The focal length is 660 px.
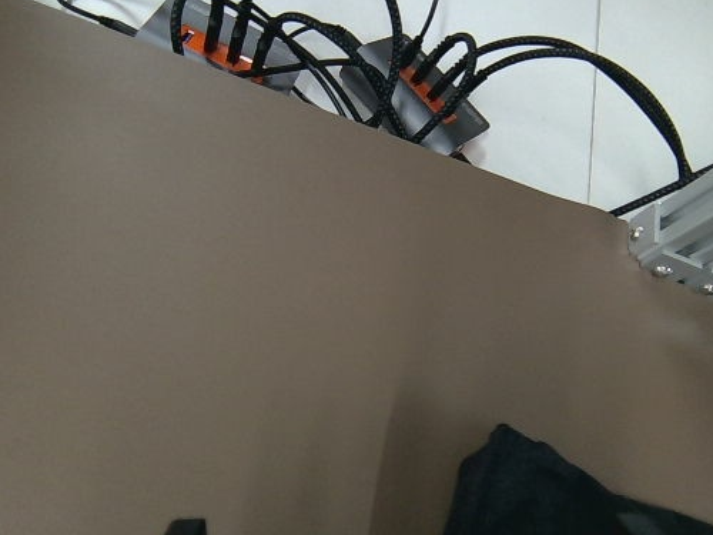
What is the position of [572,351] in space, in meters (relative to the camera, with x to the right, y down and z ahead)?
(0.115, 0.045, 0.353)

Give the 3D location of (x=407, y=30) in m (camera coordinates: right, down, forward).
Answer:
(0.039, -0.182, 0.516)

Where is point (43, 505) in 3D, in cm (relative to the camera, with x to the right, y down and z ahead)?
(-11.5, 8.7, 24.0)

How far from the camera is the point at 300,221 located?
1.088 ft

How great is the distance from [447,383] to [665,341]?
0.475ft

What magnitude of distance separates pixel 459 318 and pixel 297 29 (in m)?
0.237

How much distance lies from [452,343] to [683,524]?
0.146 meters

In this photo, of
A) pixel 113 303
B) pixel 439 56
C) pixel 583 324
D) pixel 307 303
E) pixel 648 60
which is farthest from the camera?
pixel 648 60

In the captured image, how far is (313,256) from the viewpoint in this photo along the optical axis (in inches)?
12.83

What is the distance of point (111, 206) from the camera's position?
30.2 centimetres

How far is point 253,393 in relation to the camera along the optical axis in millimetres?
286

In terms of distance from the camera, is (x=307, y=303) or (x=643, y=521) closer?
(x=643, y=521)

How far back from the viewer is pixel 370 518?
0.277 metres

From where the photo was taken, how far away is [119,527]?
0.245 metres

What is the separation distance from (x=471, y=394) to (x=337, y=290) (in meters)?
0.082

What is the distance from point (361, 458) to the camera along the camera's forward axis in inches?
11.34

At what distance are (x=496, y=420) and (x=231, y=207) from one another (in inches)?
6.48

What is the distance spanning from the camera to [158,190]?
313 millimetres

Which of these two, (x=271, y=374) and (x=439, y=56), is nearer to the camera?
(x=271, y=374)

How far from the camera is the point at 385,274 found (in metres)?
0.336

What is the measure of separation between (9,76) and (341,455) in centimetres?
23.3

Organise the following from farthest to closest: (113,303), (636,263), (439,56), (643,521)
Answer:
(439,56) > (636,263) > (113,303) > (643,521)

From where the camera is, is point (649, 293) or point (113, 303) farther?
point (649, 293)
